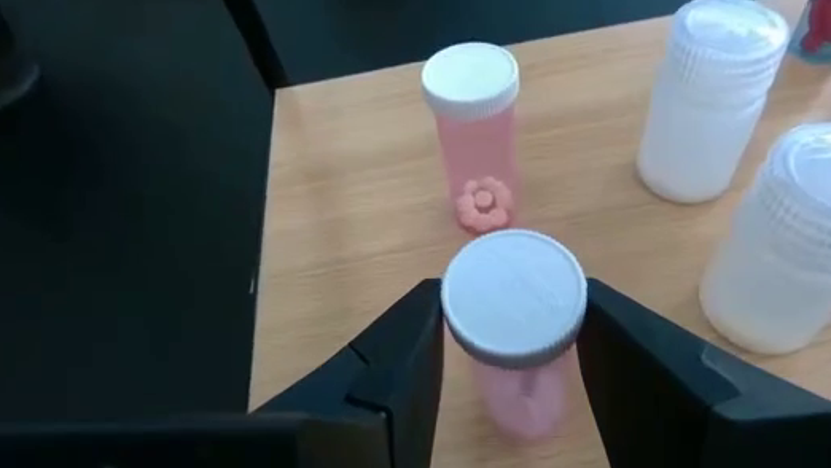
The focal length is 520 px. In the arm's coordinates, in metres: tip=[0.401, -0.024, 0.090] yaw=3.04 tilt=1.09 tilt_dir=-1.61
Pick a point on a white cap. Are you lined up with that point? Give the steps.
White cap: at (513, 300)
Going straight down, the gripper lands at: (519, 310)
Gap right in the image ~ -0.001 m
Gap up in the image ~ -0.008 m
Image right, in the arm's axes = (cos(yaw), sin(yaw)) = (cos(3.04), sin(3.04)) = (-0.995, 0.101)
Image up, in the arm's axes = (-sin(yaw), cos(yaw)) = (-0.101, -0.995)
Move = gap right * image right + gap up * image up = -0.001 * (-0.995, 0.101) + (-0.008) * (-0.101, -0.995) = (0.002, 0.008) m
Goal = tip + move = (0.401, -0.024) + (0.002, 0.008) = (0.403, -0.016) m
Length of the move = sqrt(0.002**2 + 0.008**2) = 0.008 m
Lined up (within 0.02 m)? 0.008 < 0.02, so yes
